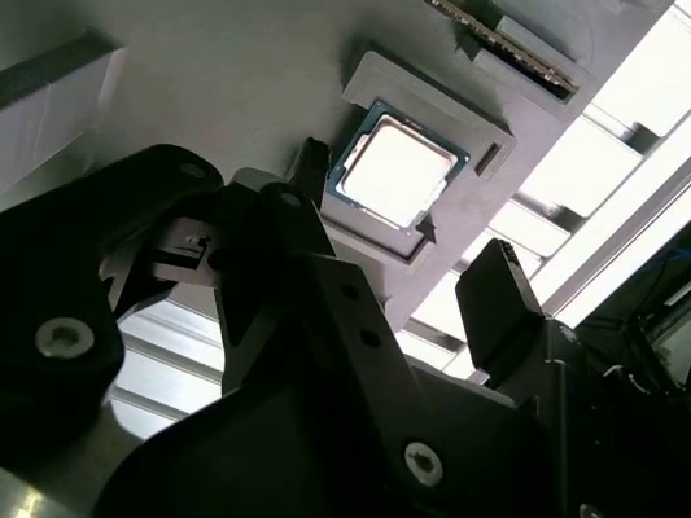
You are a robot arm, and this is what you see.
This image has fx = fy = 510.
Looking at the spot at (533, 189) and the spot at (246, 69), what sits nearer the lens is the spot at (246, 69).
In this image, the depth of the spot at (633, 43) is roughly 15.8 centimetres.
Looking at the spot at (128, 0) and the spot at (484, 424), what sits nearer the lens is the spot at (484, 424).
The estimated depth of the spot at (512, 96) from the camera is 16.9 centimetres.
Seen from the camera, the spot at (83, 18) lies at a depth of 16.3 centimetres.
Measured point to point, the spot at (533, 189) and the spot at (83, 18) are 16.8 centimetres apart.
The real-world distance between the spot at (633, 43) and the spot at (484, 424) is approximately 14.0 centimetres.
